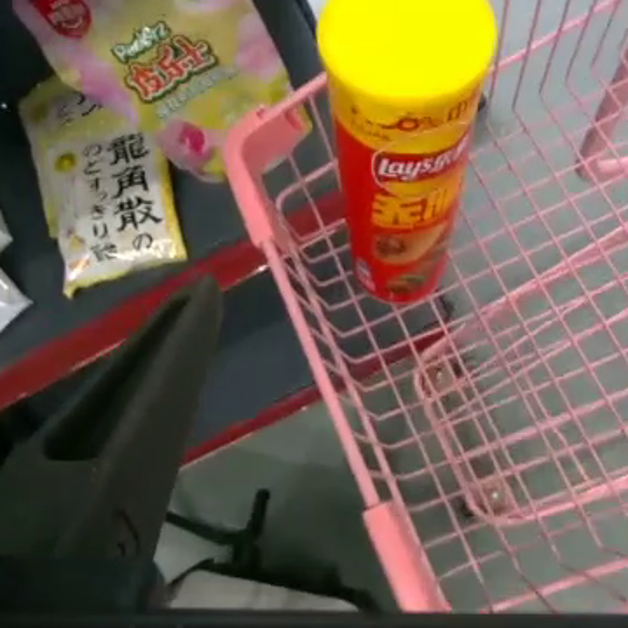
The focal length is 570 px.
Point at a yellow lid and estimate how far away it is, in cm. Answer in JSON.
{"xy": [405, 49], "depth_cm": 21.4}
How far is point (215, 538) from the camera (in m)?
0.997
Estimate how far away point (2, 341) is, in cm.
58.5
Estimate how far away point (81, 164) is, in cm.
58.7
